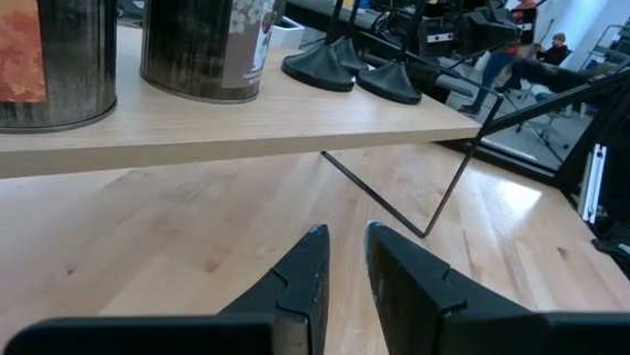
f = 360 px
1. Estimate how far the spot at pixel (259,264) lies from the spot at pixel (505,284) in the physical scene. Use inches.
10.6 inches.
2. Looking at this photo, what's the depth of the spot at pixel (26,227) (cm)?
27.6 centimeters.
